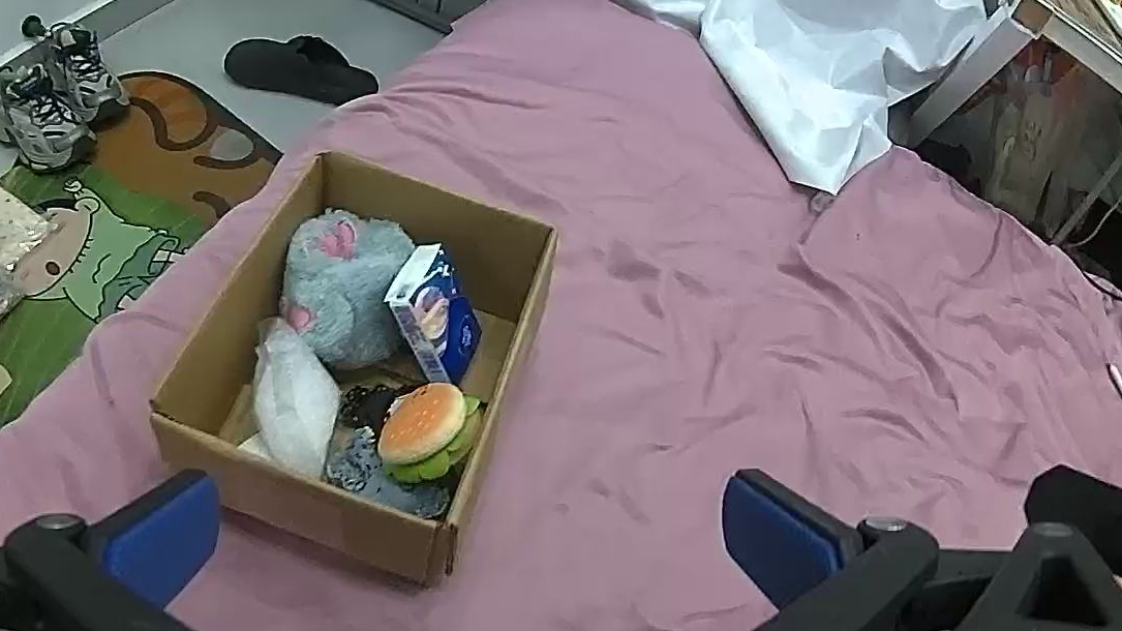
Could the gripper sweep through the whole right half of the photo and hit the grey plush toy?
Answer:
No.
Is the grey plush toy closer to the image's right edge than to its left edge?
Answer:
No.
